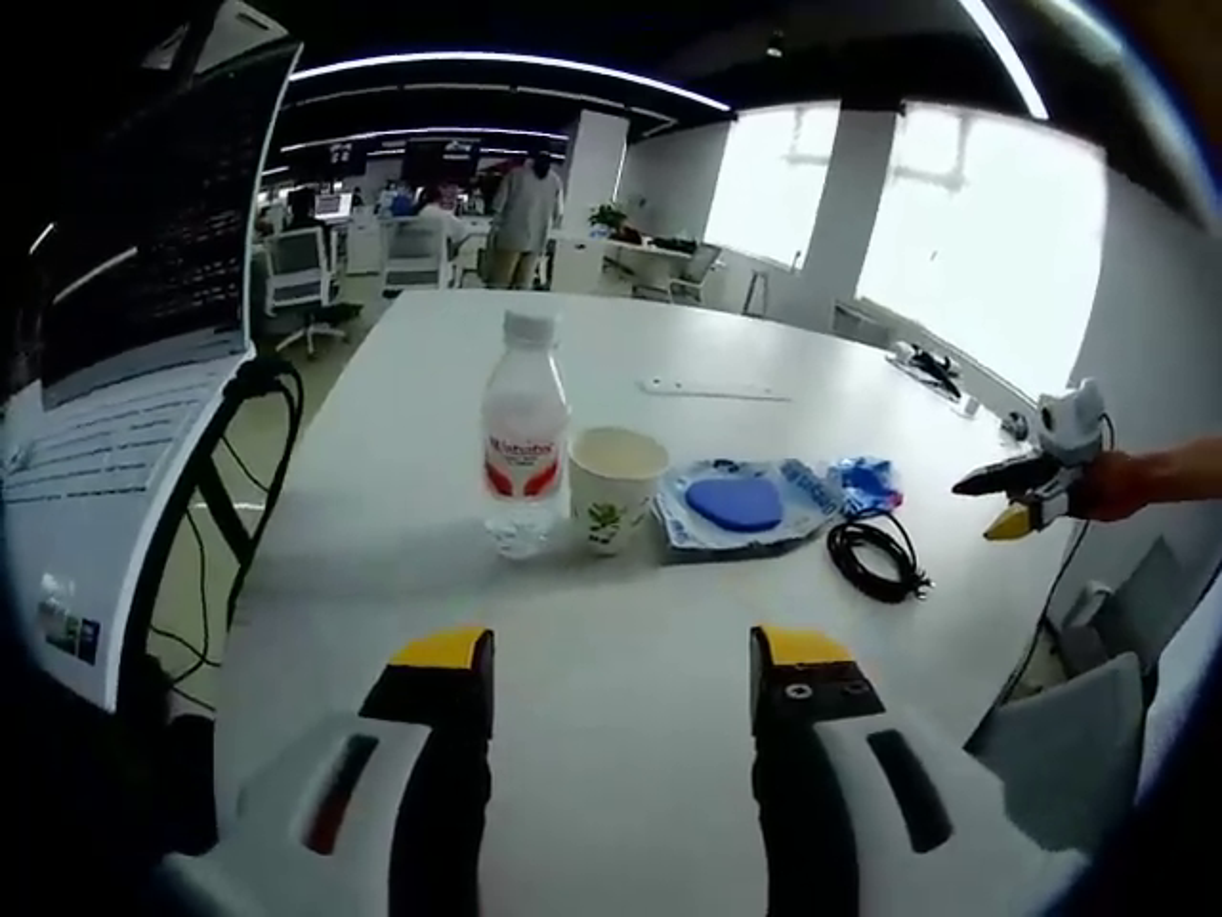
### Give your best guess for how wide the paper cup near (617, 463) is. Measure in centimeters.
I'd say 5.7 centimeters.

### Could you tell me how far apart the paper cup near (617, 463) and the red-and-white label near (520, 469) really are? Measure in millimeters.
About 94 millimeters, straight-line.

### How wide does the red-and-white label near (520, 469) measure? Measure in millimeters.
Best guess: 47 millimeters.

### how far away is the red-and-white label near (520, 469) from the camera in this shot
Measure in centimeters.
Somewhere near 23.8 centimeters.

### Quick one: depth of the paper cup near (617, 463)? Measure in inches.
Estimated at 12.3 inches.

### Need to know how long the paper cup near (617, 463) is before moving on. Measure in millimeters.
I'd put the paper cup near (617, 463) at 95 millimeters.

